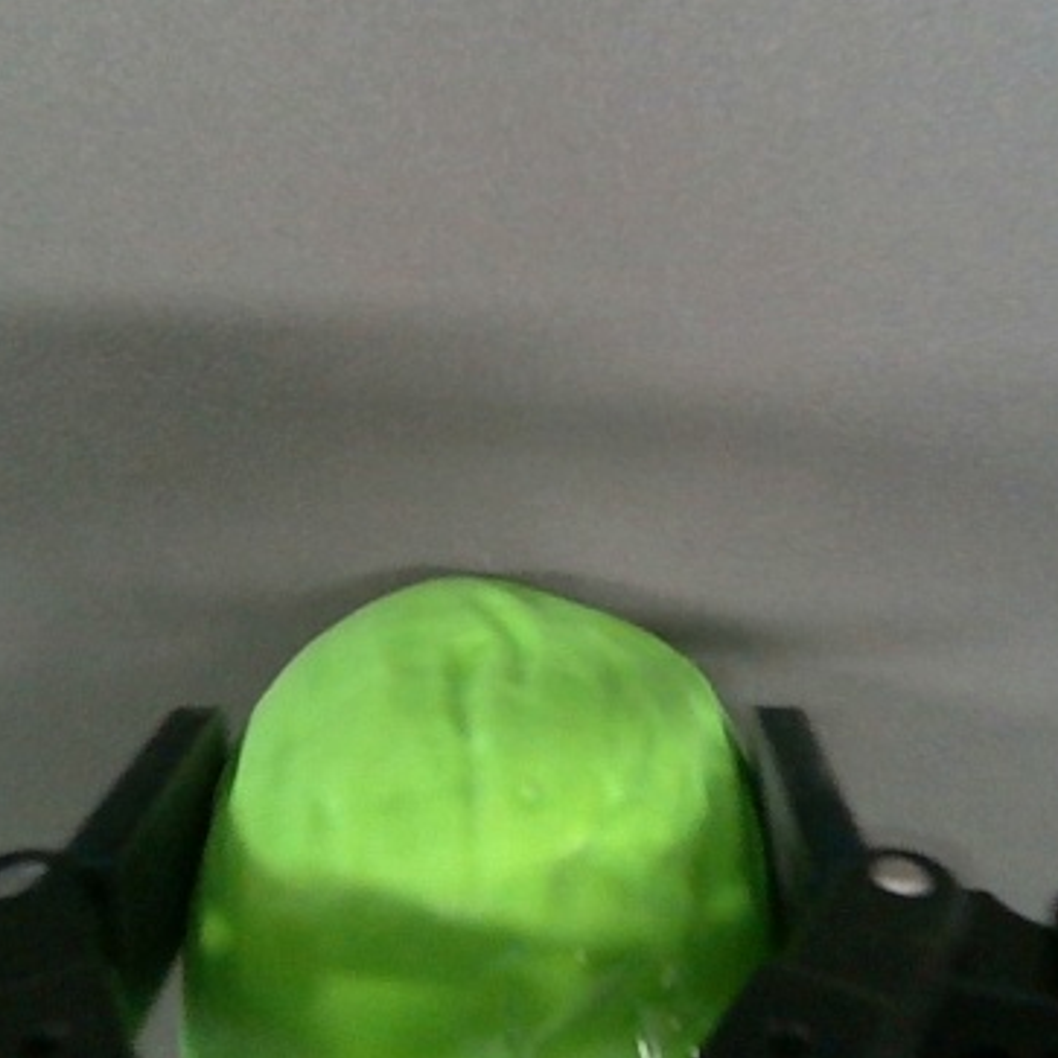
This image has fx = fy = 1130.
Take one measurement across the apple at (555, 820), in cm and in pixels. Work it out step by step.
True size ≈ 6.5 cm
Opposite edges: (214, 820), (762, 820)
Size in the image = 762 - 214 = 548 px
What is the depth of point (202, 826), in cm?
14.4
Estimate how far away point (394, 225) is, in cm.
15.3
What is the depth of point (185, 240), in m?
0.15
